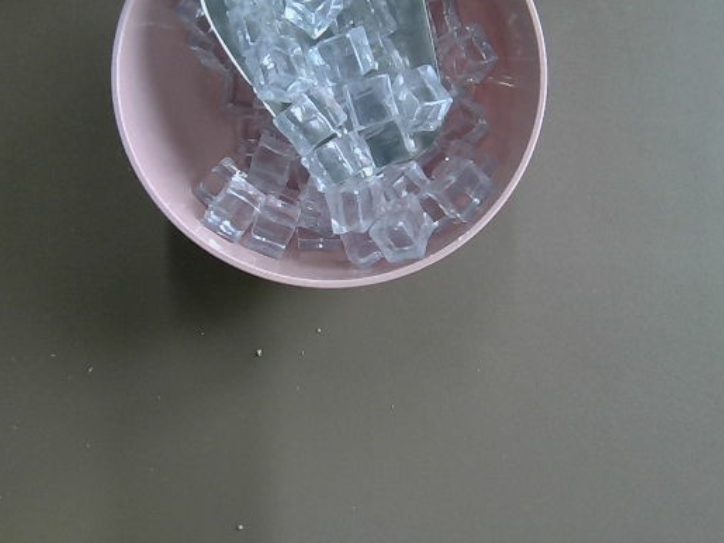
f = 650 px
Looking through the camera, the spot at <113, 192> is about 38.9 centimeters away.
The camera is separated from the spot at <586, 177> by 39.3 centimeters.
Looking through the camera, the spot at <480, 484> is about 38.1 centimeters away.
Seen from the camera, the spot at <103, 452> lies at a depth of 37.9 centimeters.
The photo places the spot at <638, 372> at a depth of 38.7 centimeters.
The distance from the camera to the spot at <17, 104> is 39.1 centimeters.
